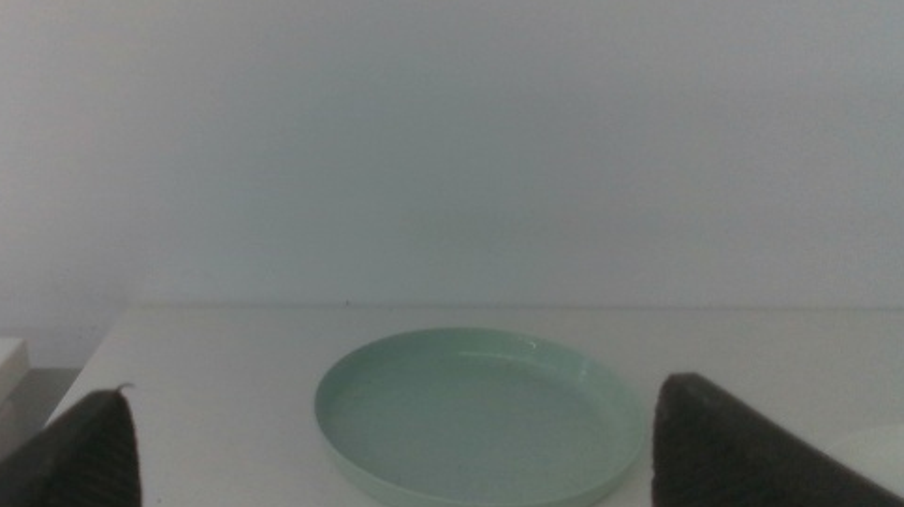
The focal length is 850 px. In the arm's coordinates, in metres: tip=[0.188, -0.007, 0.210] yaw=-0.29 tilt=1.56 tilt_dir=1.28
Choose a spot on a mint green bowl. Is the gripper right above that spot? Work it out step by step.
Mint green bowl: at (478, 423)
Where the gripper would land: below the image
Gap right in the image ≈ 0.068 m
Gap up in the image ≈ 0.324 m
Image right, in the arm's axes = (cos(yaw), sin(yaw)) = (cos(-0.29), sin(-0.29)) = (0.958, -0.286)
Image up, in the arm's axes = (-sin(yaw), cos(yaw)) = (0.286, 0.958)
Move = gap right × image right + gap up × image up = 0.068 × (0.958, -0.286) + 0.324 × (0.286, 0.958) = (0.158, 0.291) m
Target = tip + move = (0.188, -0.007) + (0.158, 0.291) = (0.346, 0.284) m
Length of the move = √(0.158² + 0.291²) = 0.331 m
Lined up (within 0.02 m)? 0.331 ≥ 0.02, so no
